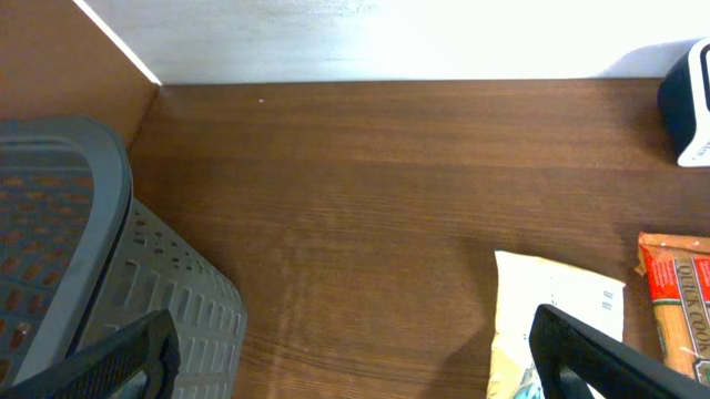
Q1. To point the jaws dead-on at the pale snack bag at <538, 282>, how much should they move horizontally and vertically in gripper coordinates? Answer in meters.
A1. 0.179 m right, then 0.155 m down.

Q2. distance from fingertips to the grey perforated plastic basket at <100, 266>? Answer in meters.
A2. 0.140 m.

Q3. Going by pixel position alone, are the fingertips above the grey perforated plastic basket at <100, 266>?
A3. Nope.

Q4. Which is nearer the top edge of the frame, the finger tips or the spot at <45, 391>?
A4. The finger tips.

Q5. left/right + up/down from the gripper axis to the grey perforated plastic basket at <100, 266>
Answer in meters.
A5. 0.120 m left, then 0.030 m down.

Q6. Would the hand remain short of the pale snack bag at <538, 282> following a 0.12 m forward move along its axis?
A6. Yep.

